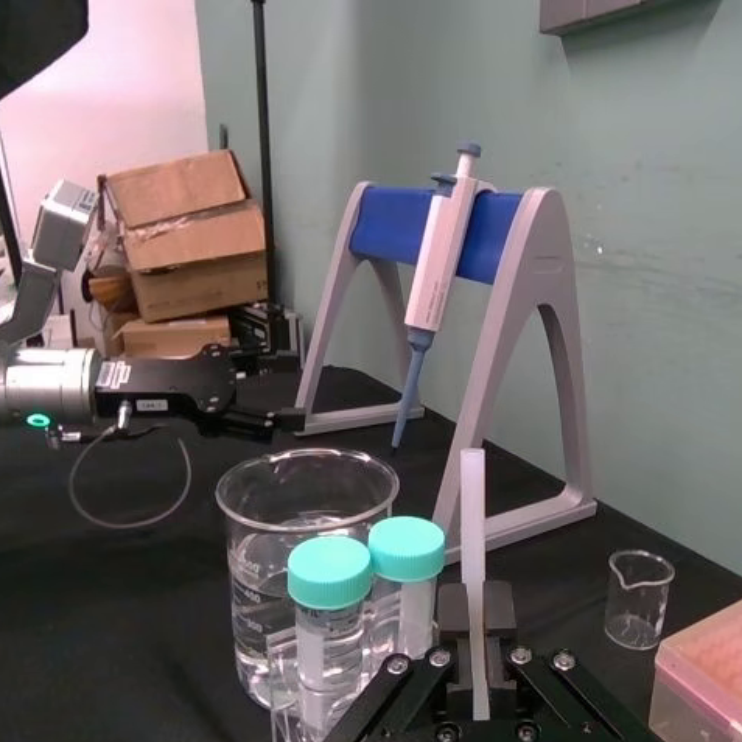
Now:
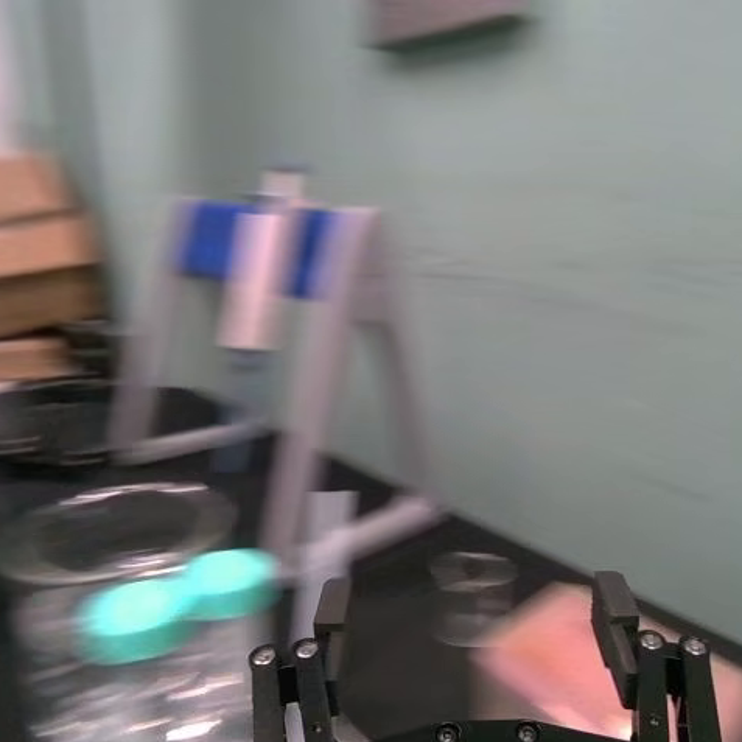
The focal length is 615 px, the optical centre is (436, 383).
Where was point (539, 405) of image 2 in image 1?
[703, 405]
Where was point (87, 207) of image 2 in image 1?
[261, 200]
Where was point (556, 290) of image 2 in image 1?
[732, 282]
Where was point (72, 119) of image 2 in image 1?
[253, 118]
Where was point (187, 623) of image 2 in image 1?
[376, 579]
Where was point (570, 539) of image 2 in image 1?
[730, 550]
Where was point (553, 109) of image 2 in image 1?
[741, 86]
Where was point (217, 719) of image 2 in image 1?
hidden
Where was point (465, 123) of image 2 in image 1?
[640, 106]
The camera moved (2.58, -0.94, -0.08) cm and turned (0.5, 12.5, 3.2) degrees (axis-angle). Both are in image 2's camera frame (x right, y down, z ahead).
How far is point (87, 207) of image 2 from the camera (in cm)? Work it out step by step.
Match in image 1: (261, 200)
Lens distortion: small
Without the rotation = (261, 200) rotated by (-0.5, -12.5, -3.2) degrees = (93, 204)
Disparity in x = 93 - 87 = 6 px, too small to triangulate
Depth by eye ≈ 176.7 cm
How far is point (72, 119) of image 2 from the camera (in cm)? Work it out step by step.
Match in image 1: (253, 118)
Lens distortion: small
Without the rotation = (253, 118) rotated by (-0.5, -12.5, -3.2) degrees = (79, 114)
Disparity in x = 79 - 72 = 7 px, too small to triangulate
Depth by eye ≈ 172.7 cm
